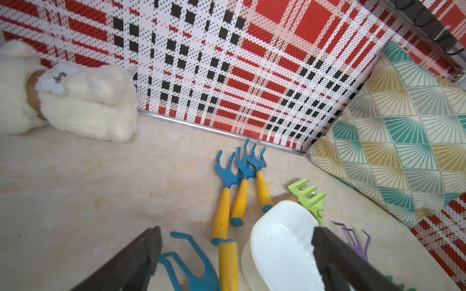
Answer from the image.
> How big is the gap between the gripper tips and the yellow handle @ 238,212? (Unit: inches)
9.0 inches
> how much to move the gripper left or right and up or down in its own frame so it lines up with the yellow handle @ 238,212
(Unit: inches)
0.3 inches right, then 6.4 inches down
